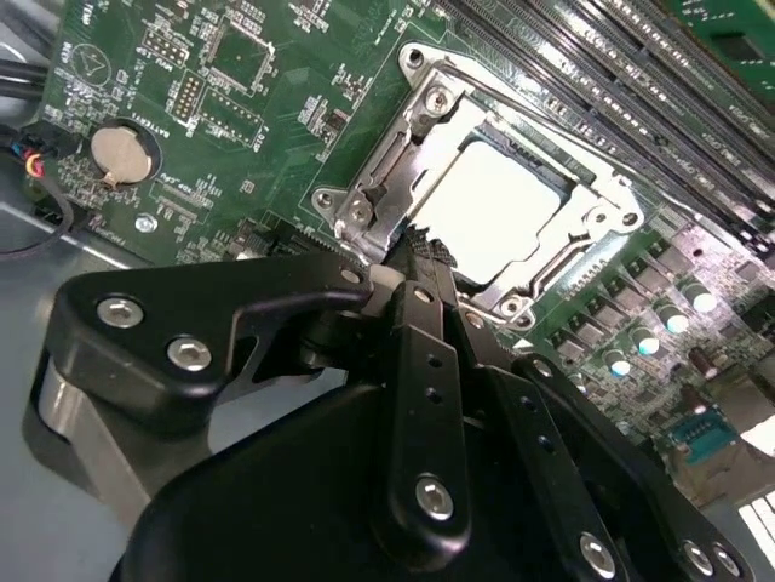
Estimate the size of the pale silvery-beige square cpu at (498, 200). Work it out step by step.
True size ≈ 3.8 cm
Edges: (455, 256), (523, 168)
Apparent size = √((523 - 455)² + (256 - 168)²) = 111 px
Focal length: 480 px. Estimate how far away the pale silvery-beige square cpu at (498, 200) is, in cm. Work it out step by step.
Distance from the camera = focal length · true size / apparent size = 480 · 3.8 / 111 = 16.4 cm
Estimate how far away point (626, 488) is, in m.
0.091
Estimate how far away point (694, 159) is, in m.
0.157
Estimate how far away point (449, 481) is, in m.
0.066
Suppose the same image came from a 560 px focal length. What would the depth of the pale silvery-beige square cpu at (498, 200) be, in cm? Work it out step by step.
Distance from the camera = focal length · true size / apparent size = 560 · 3.8 / 111 = 19.2 cm
